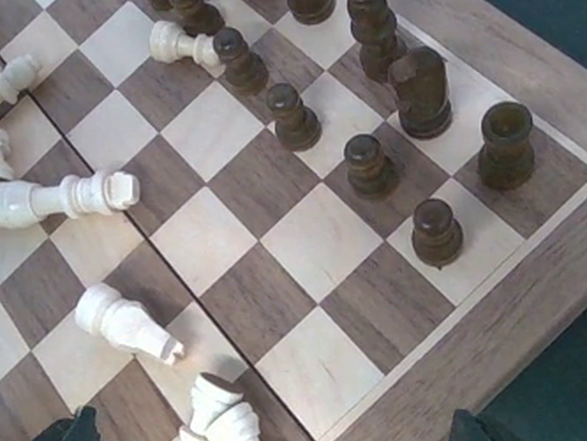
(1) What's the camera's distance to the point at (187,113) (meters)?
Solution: roughly 0.258 meters
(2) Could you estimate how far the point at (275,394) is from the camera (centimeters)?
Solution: roughly 21.6 centimeters
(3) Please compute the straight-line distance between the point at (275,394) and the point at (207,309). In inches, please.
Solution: roughly 1.5 inches
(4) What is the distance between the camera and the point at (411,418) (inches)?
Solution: roughly 8.0 inches
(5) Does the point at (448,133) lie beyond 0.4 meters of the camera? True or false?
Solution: false
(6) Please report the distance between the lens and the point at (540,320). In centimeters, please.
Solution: roughly 20.3 centimeters
